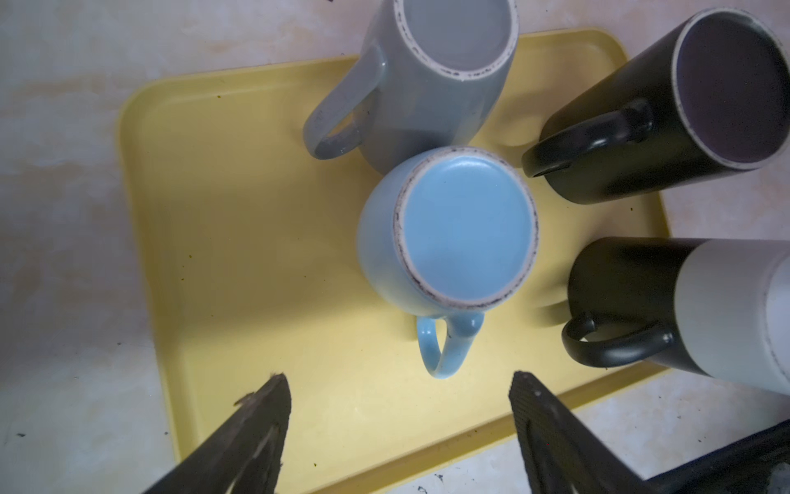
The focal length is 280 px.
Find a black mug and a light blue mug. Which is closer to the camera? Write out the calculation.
Black mug: at (687, 117), depth ~ 13.2 cm
Light blue mug: at (448, 222), depth ~ 10.3 cm
Compare the depths: 10.3 < 13.2
Closer to the camera: light blue mug
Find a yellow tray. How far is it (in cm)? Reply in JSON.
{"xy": [264, 302], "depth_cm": 18.2}
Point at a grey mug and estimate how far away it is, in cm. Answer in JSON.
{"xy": [421, 88], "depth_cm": 11.3}
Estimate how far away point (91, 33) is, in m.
0.17
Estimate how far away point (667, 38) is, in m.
0.14
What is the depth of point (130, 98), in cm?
16.7
